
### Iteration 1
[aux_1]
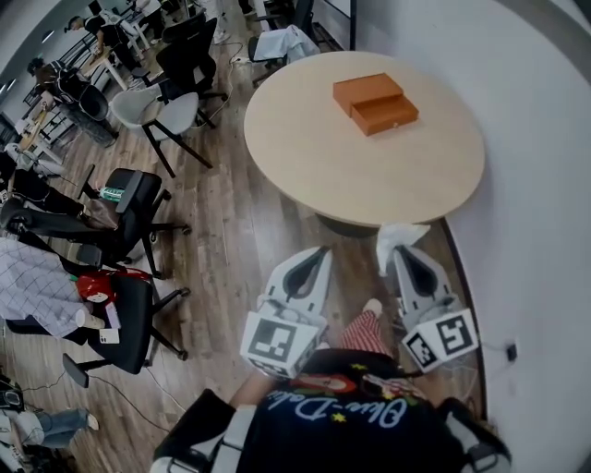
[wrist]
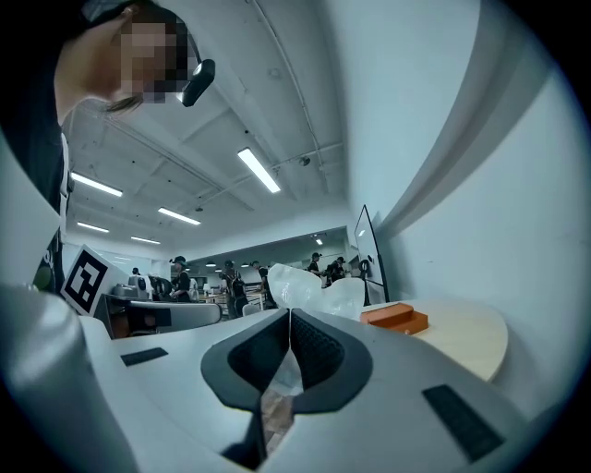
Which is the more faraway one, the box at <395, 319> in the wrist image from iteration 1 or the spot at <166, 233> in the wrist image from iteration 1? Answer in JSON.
{"answer": "spot at <166, 233> in the wrist image from iteration 1"}
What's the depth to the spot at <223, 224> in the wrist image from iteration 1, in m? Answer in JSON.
{"answer_m": 4.53}

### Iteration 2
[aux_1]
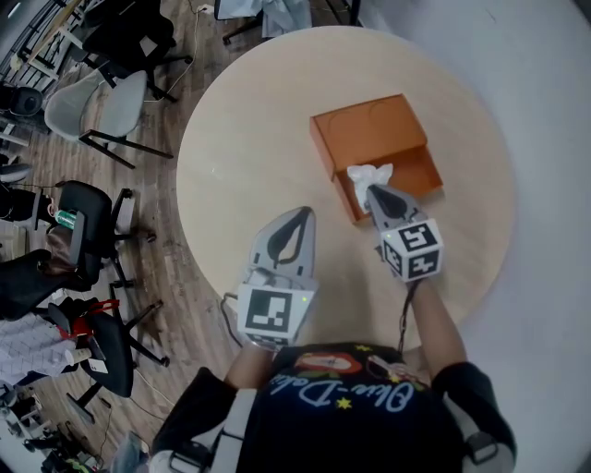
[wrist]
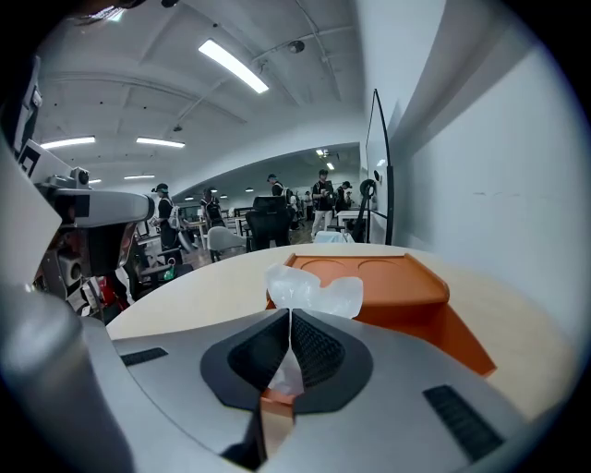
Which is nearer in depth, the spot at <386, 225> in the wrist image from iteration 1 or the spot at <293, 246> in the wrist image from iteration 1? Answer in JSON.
{"answer": "spot at <386, 225> in the wrist image from iteration 1"}
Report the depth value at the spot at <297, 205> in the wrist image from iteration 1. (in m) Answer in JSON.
{"answer_m": 3.86}
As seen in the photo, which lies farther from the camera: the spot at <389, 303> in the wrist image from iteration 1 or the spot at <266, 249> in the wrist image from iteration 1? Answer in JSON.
{"answer": "spot at <266, 249> in the wrist image from iteration 1"}
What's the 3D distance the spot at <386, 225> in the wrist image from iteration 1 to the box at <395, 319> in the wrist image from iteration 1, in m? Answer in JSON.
{"answer_m": 1.32}
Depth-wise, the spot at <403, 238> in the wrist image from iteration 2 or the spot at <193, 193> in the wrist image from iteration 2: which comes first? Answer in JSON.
{"answer": "spot at <403, 238> in the wrist image from iteration 2"}
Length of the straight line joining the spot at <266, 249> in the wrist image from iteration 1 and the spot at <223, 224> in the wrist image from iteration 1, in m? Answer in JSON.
{"answer_m": 1.95}
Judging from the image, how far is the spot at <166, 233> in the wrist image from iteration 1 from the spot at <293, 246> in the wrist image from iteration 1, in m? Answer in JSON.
{"answer_m": 5.88}
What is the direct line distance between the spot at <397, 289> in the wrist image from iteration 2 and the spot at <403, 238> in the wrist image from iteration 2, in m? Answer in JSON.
{"answer_m": 1.40}
